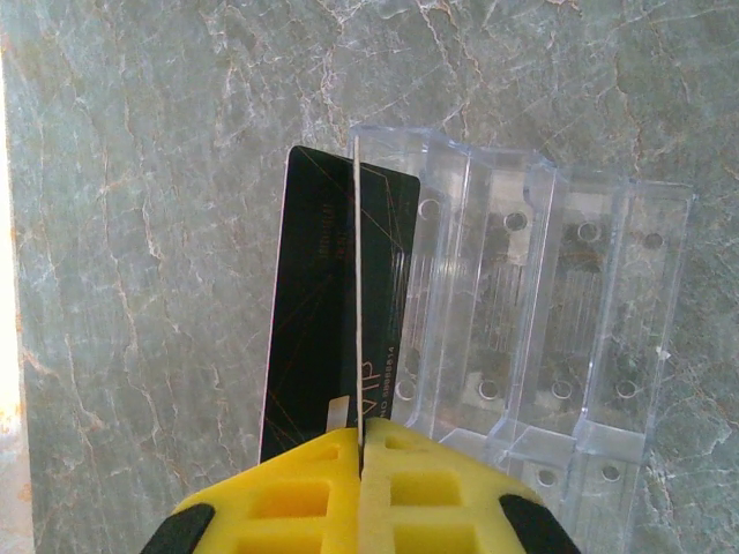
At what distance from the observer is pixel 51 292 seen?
1.119 feet

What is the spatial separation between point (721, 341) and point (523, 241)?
83 mm

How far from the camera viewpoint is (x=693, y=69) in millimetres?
173

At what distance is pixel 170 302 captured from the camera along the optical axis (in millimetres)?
290

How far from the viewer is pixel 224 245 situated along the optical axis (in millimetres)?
270

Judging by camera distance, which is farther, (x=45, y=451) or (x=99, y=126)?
(x=45, y=451)

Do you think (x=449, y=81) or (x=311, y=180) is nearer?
(x=311, y=180)

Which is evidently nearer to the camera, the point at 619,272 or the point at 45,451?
the point at 619,272

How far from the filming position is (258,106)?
255mm

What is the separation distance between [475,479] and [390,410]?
0.300 ft

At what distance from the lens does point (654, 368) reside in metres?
0.18

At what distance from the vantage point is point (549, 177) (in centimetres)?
19.5

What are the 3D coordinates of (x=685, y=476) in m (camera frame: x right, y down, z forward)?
(0.129, 0.079, 0.180)

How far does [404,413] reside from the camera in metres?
0.22

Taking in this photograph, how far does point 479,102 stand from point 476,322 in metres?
0.10

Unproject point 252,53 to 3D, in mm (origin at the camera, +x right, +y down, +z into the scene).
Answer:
(-63, -127, 255)

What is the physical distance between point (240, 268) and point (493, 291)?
0.14 meters

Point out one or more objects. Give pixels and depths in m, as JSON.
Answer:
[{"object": "rack", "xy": [554, 312], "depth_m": 0.196}, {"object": "black card", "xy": [312, 312], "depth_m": 0.122}]
